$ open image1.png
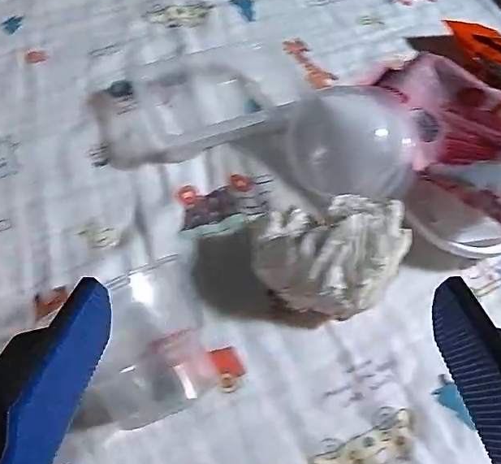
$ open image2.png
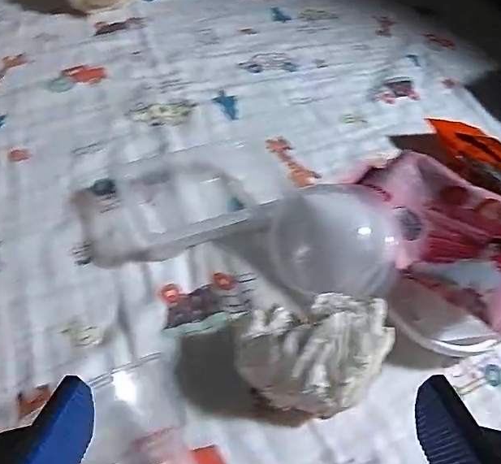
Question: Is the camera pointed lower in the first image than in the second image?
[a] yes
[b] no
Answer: a

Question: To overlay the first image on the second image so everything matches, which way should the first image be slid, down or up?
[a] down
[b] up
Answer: a

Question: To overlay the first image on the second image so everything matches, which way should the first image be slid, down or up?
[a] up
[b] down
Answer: b

